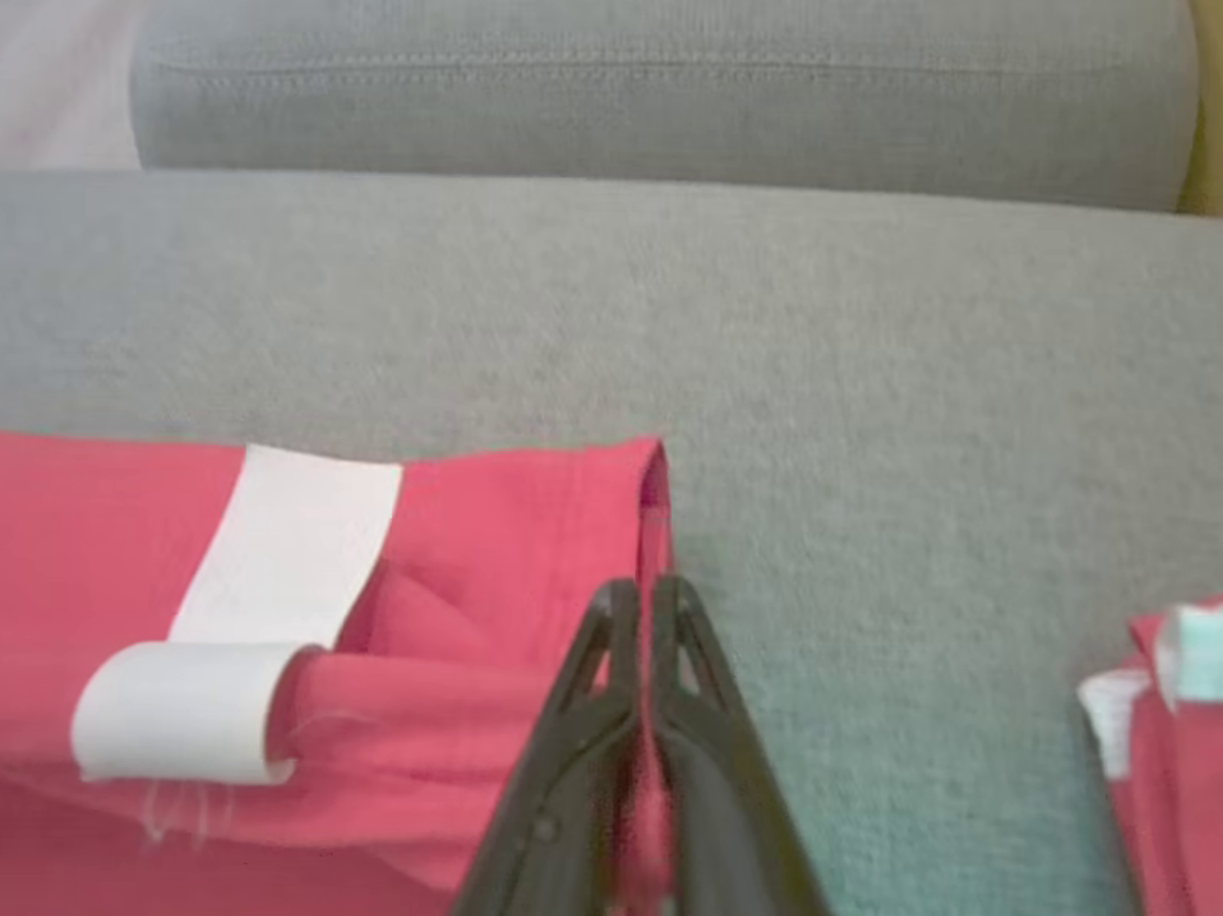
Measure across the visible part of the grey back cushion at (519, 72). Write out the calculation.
Real span ≈ 51.1 cm
Endpoints: (134, 72), (1197, 72)
Span in pixels = 1197 − 134 = 1063 px
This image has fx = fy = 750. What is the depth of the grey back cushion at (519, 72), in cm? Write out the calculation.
Distance from the camera = focal length × real span ÷ span in pixels = 750 × 51.1 ÷ 1063 = 36.1 cm
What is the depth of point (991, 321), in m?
0.206
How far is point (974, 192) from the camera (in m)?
0.342
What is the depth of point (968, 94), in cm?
32.2
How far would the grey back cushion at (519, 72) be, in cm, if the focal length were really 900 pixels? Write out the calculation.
Distance from the camera = focal length × real span ÷ span in pixels = 900 × 51.1 ÷ 1063 = 43.3 cm
